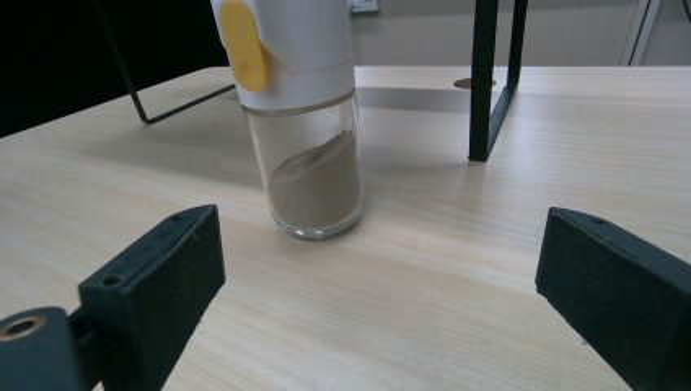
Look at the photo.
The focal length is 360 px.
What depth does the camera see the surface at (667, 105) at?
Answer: around 14.8 inches
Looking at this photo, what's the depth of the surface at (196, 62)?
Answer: around 42.1 inches
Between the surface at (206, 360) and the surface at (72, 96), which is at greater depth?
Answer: the surface at (72, 96)
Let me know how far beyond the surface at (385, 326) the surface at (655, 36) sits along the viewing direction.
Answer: around 37.9 inches
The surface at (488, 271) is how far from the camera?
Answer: around 8.2 inches
